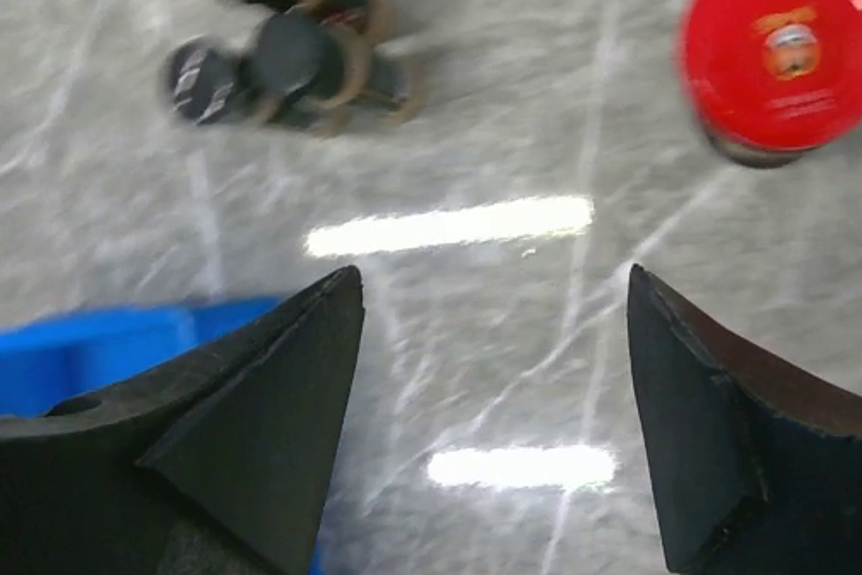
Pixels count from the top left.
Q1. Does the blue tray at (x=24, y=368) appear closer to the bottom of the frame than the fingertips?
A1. Yes

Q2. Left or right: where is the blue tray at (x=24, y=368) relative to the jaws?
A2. Left

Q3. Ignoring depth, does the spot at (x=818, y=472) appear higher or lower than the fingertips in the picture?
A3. Lower

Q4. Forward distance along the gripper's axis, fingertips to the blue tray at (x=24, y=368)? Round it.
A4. Approximately 11 cm

